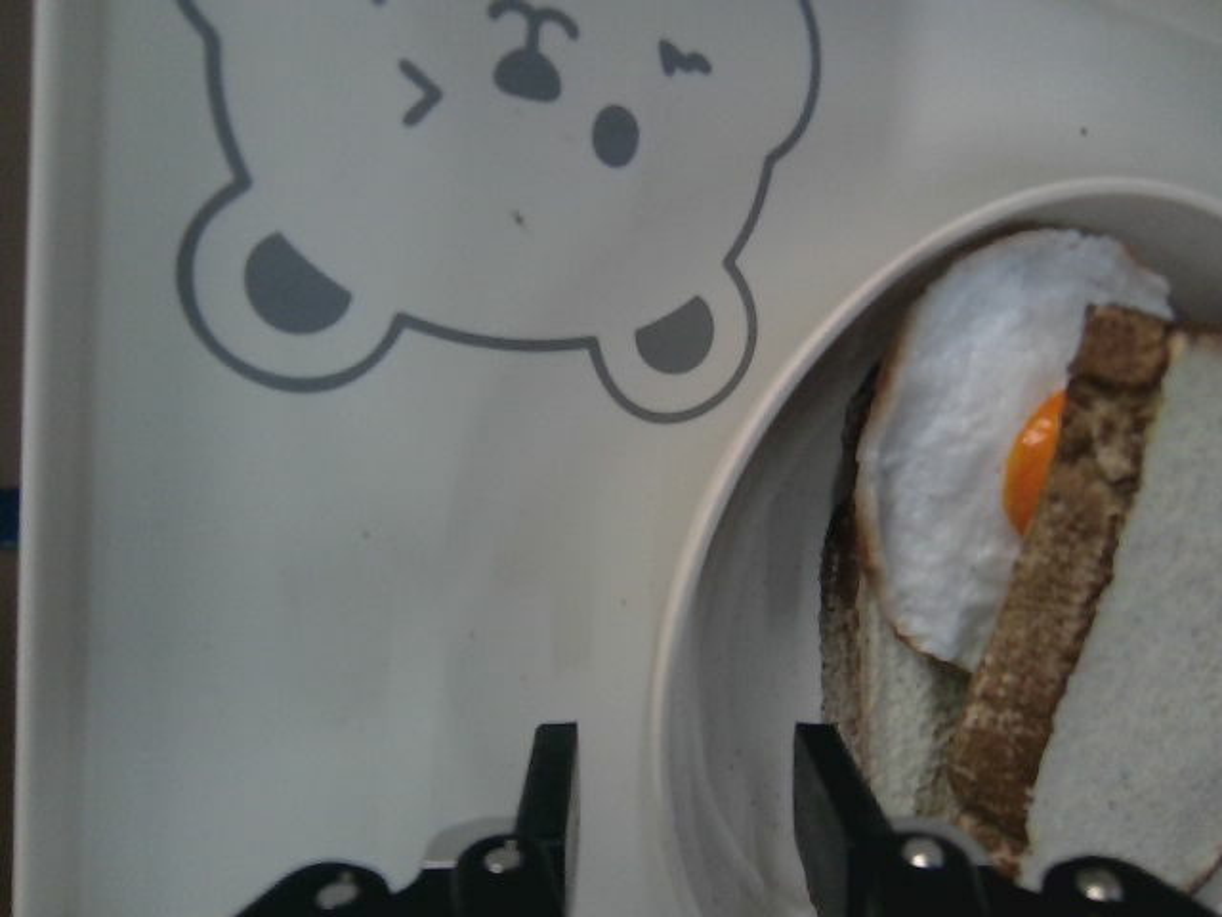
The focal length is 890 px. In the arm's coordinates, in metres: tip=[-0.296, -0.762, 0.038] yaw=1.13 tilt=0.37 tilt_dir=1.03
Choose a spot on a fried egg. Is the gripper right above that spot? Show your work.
Fried egg: at (957, 444)
Spot straight below the gripper: (624, 714)
Error right in the image ≈ 0.057 m
Error up in the image ≈ 0.057 m
Image right, in the arm's axes = (cos(yaw), sin(yaw)) = (cos(1.13), sin(1.13)) = (0.427, 0.904)
Image up, in the arm's axes = (-sin(yaw), cos(yaw)) = (-0.904, 0.427)
Move = error right × image right + error up × image up = 0.057 × (0.427, 0.904) + 0.057 × (-0.904, 0.427) = (-0.027, 0.076) m
New position = tip + move = (-0.296, -0.762) + (-0.027, 0.076) = (-0.323, -0.686) m
Length of the move = √((-0.027)² + 0.076²) = 0.081 m
Lined up (within 0.02 m)? 0.081 ≥ 0.02, so no
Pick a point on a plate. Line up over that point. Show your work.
Plate: at (736, 677)
Spot straight below the gripper: (624, 714)
Error right in the image ≈ 0.026 m
Error up in the image ≈ 0.003 m
Image right, in the arm's axes = (cos(yaw), sin(yaw)) = (cos(1.13), sin(1.13)) = (0.427, 0.904)
Image up, in the arm's axes = (-sin(yaw), cos(yaw)) = (-0.904, 0.427)
Move = error right × image right + error up × image up = 0.026 × (0.427, 0.904) + 0.003 × (-0.904, 0.427) = (0.008, 0.025) m
New position = tip + move = (-0.296, -0.762) + (0.008, 0.025) = (-0.288, -0.737) m
Length of the move = √(0.008² + 0.025²) = 0.026 m
Lined up before the move (within 0.02 m)? 0.026 ≥ 0.02, so no
